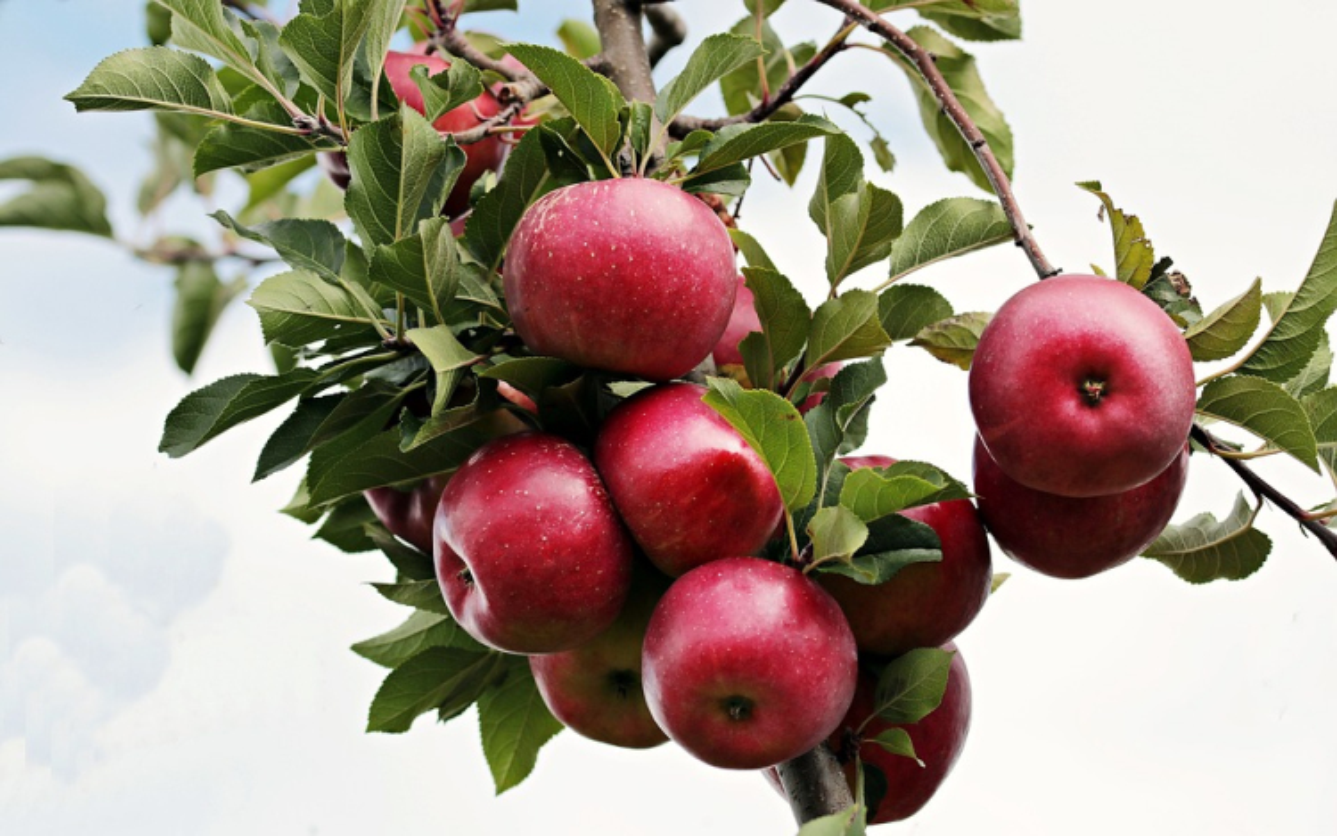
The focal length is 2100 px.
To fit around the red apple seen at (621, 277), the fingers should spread seventy-seven millimetres.
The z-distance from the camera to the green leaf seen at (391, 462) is seven hundred forty-six millimetres.
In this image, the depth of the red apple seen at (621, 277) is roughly six hundred ninety-nine millimetres.
